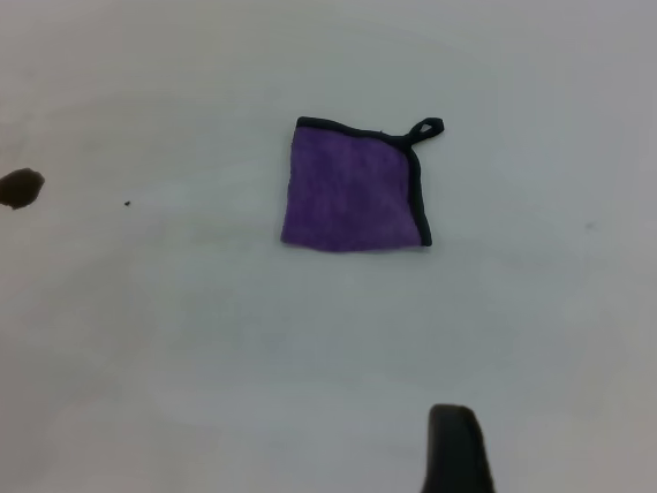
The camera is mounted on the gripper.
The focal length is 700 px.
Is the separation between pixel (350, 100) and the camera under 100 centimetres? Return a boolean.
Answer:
True
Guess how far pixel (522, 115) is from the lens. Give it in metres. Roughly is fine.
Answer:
The camera is 0.62 metres from pixel (522, 115).
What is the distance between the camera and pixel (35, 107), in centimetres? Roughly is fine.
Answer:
Depth: 62 centimetres.
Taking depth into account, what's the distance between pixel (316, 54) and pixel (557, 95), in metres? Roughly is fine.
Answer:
It's about 0.22 metres.
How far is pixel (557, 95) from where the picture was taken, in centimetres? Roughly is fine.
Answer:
Roughly 63 centimetres from the viewpoint.
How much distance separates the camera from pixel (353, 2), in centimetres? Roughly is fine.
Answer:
69 centimetres or so.
